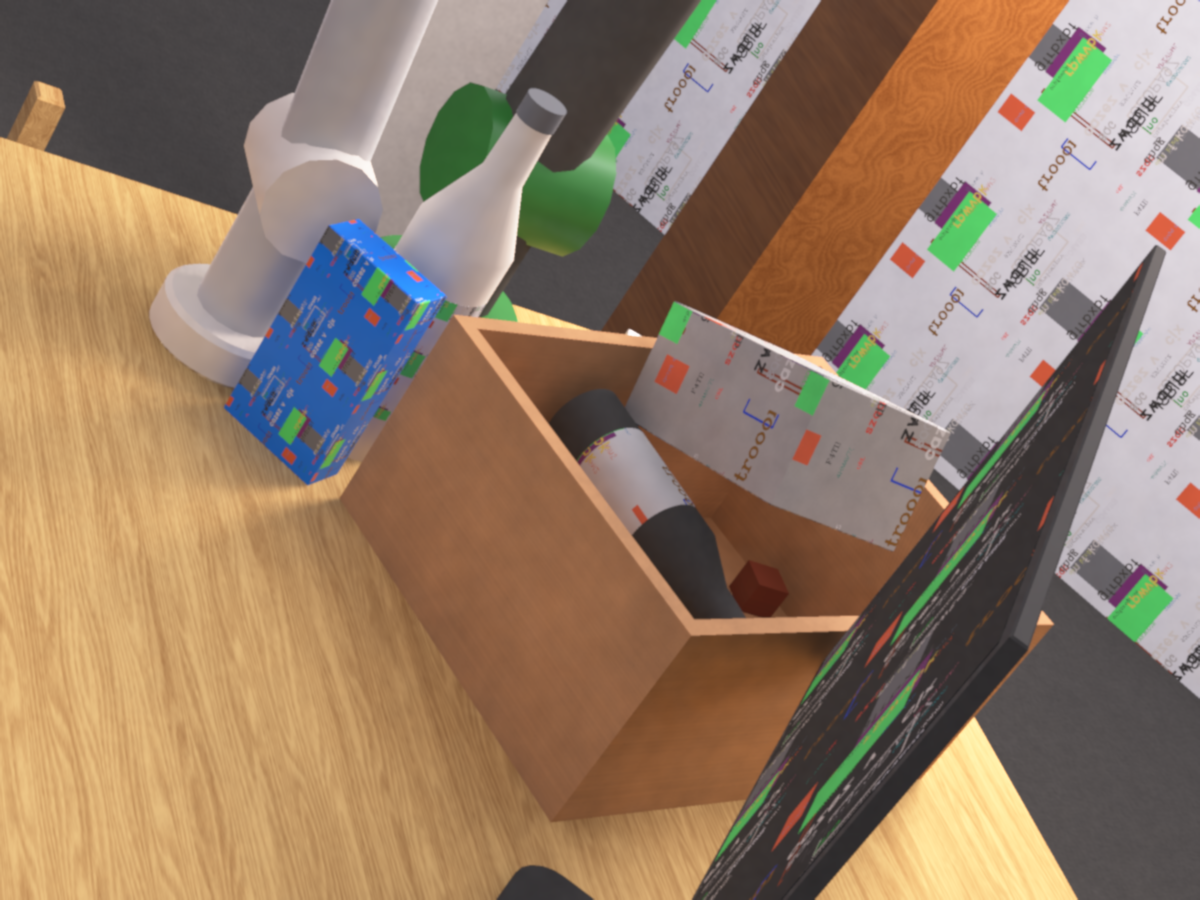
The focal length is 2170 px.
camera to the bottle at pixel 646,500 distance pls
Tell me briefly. 4.9 feet from the camera.
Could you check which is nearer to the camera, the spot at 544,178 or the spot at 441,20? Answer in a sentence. It's the spot at 544,178.
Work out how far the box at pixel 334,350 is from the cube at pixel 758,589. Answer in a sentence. I'd say 1.4 feet.
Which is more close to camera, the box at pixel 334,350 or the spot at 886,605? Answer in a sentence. The spot at 886,605 is closer.
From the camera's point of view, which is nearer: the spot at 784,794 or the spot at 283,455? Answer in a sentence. That would be the spot at 784,794.
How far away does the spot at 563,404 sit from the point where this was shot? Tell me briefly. 5.2 feet or so.
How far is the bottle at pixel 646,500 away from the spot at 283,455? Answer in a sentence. That's roughly 0.9 feet.
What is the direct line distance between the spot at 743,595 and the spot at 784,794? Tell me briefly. roughly 2.1 feet
